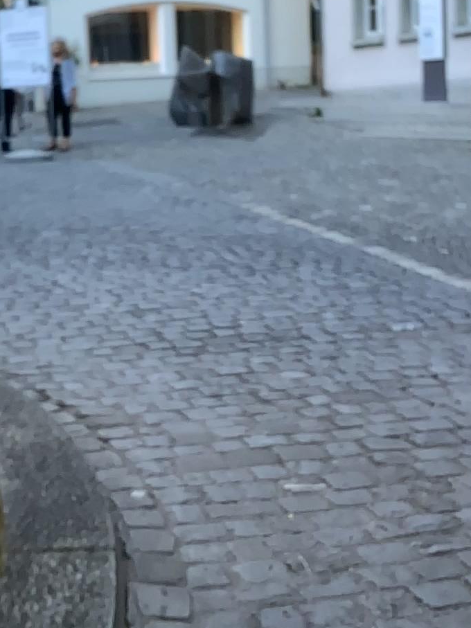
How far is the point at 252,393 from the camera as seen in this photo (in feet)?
14.1

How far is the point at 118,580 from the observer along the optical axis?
104 inches

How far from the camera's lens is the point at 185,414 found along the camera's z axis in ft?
13.3

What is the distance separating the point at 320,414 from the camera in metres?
4.09

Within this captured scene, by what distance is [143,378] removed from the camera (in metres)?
4.48

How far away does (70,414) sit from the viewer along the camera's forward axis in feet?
13.0
